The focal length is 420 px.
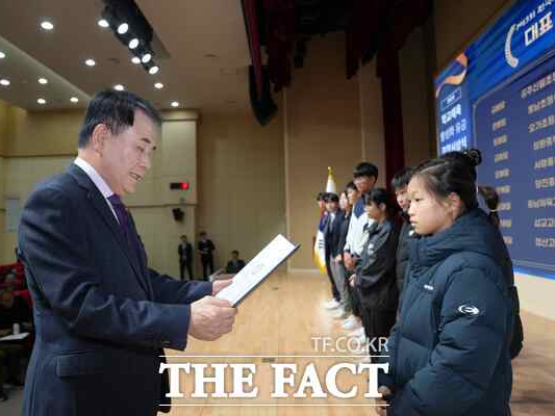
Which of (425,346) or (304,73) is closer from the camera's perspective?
(425,346)

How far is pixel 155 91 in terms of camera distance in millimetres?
9296

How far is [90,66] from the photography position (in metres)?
7.59

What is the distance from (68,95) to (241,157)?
180 inches

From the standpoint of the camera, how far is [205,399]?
2608mm

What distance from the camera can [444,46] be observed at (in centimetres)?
579

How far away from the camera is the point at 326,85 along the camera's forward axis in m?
9.46

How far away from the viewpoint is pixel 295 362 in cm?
318

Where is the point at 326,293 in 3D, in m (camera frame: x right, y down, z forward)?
(0.76, 1.34, 6.51)

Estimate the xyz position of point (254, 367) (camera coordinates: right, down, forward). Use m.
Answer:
(-0.17, 1.17, 3.05)

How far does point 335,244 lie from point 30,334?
10.5ft

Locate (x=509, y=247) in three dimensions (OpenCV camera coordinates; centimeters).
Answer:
(235, 39, 423)

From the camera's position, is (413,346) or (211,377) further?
(211,377)

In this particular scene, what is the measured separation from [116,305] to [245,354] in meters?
2.81

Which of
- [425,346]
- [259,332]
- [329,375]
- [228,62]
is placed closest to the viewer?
[425,346]

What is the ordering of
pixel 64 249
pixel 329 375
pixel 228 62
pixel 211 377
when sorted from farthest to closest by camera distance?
pixel 228 62 → pixel 211 377 → pixel 329 375 → pixel 64 249

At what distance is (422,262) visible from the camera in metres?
1.16

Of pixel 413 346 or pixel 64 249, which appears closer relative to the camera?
pixel 64 249

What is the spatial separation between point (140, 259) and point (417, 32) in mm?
8828

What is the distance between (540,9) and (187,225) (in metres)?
8.87

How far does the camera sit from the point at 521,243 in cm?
405

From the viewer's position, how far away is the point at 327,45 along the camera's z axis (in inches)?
374

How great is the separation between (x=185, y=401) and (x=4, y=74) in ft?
30.1
